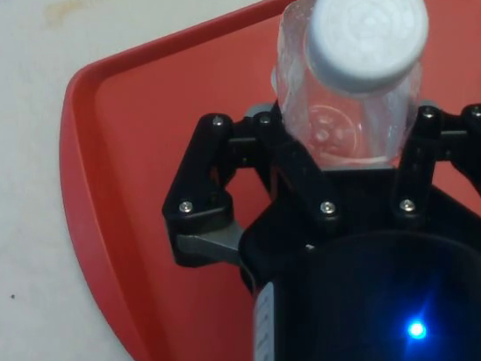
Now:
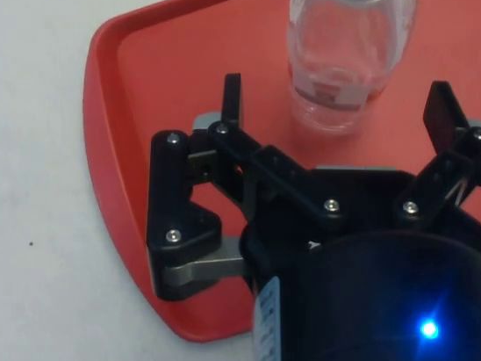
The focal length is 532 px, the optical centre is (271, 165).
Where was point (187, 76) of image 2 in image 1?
[165, 122]
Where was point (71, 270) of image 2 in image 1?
[52, 323]
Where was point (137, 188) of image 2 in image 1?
[116, 240]
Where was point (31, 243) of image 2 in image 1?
[12, 296]
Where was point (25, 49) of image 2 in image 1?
[0, 96]
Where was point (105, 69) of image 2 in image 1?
[81, 118]
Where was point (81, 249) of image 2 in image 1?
[61, 300]
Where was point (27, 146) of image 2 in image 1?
[4, 196]
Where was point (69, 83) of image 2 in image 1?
[46, 130]
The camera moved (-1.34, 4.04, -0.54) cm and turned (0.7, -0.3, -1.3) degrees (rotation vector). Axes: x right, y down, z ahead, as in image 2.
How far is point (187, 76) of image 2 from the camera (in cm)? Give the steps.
Match in image 1: (165, 122)
Lens distortion: small
With the camera's turn undone = (165, 122) rotated by (-0.7, 0.3, 1.3) degrees = (169, 126)
Parallax in y = 126 - 76 = 50 px
Pixels from centre = 126 - 165 = -39 px
Depth = (focal length * move down - pixels from centre * move ahead) / parallax = (532 * 4.04 - (-39) * (-0.54)) / 50 = (2149.28 - 21.06) / 50 = 2128.22 / 50 = 42.6 cm
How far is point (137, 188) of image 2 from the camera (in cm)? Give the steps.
Match in image 1: (116, 240)
Lens distortion: small
With the camera's turn undone = (116, 240) rotated by (-0.7, 0.3, 1.3) degrees = (117, 243)
Parallax in y = 243 - 188 = 55 px
Pixels from centre = 243 - 165 = 78 px
Depth = (focal length * move down - pixels from centre * move ahead) / parallax = (532 * 4.04 - 78 * (-0.54)) / 55 = (2149.28 - (-42.12)) / 55 = 2191.4 / 55 = 39.8 cm
